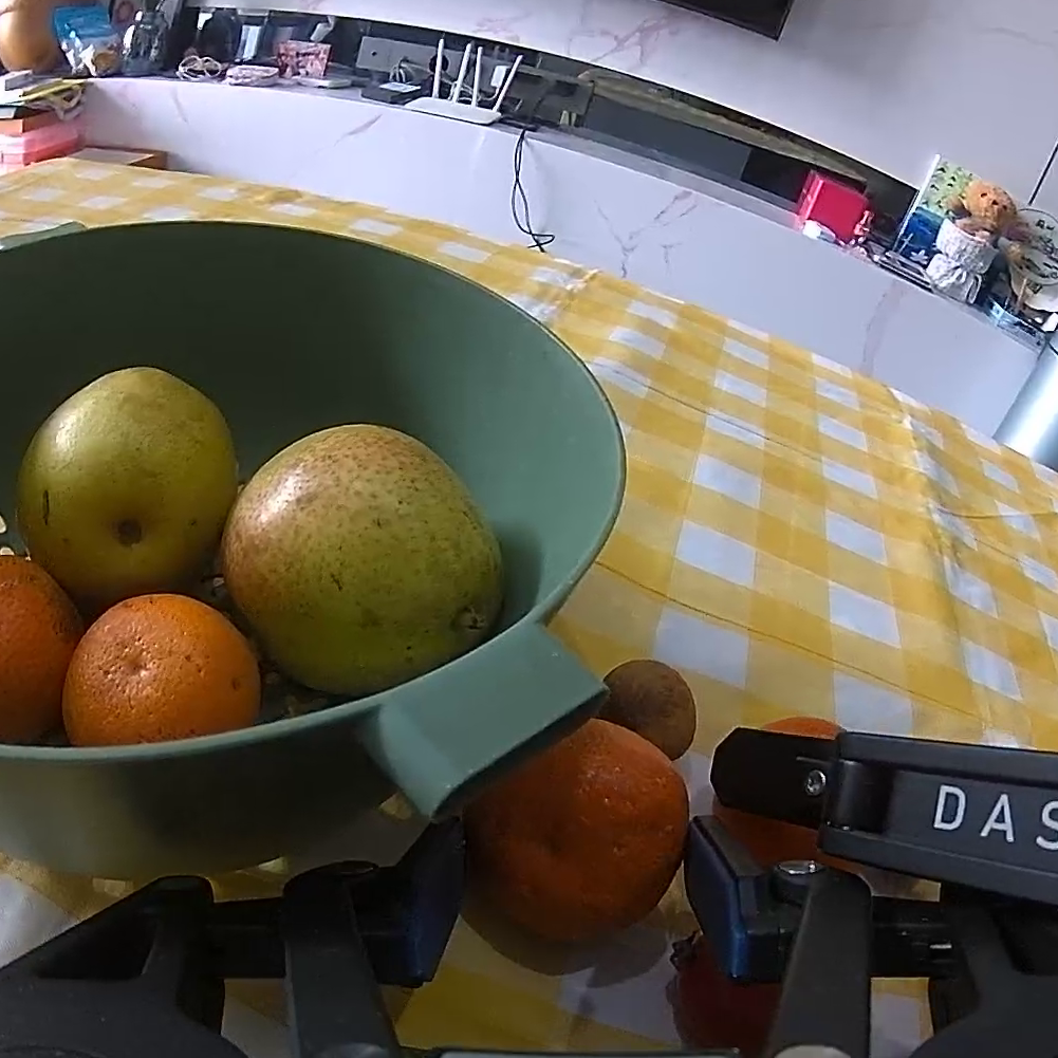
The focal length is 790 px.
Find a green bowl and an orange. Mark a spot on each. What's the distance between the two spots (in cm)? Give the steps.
Green bowl: pixel (474, 364), depth ≈ 20.8 cm
Orange: pixel (580, 828), depth ≈ 13.3 cm
Offset in the image plane ≈ 11.4 cm
Depth offset = 20.8 − 13.3 = 7.5 cm
Total distance = √(offset in the image plane² + depth offset²) = √(11.4² + 7.5²) = 13.6 cm
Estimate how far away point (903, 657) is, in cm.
28.1
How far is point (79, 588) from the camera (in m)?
0.160
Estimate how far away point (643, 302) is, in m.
0.468
